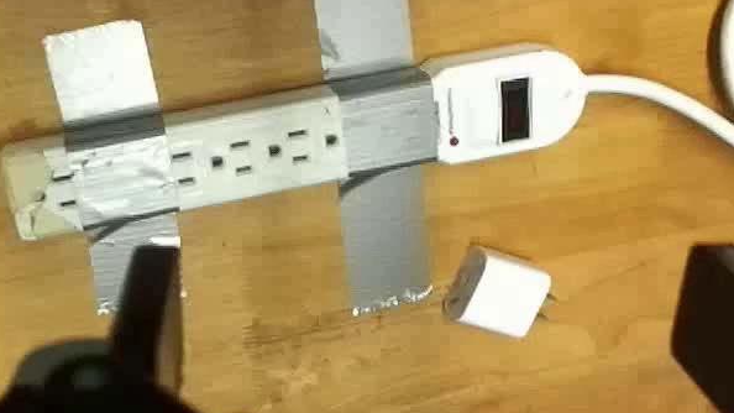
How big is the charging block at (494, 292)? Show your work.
Actual size ≈ 5.1 cm
Edge pixels: (454, 279), (542, 309)
Size in pixels = sqrt((542 - 454)^2 + (309 - 279)^2) = 93 px
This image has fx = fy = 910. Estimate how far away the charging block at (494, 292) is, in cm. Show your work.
Depth = focal length * actual size / size in pixels = 910 * 5.1 / 93 = 49.9 cm
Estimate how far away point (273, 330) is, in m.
0.51
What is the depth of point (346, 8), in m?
0.45
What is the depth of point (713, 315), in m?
0.15
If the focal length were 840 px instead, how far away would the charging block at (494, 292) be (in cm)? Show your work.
Depth = focal length * actual size / size in pixels = 840 * 5.1 / 93 = 46.1 cm
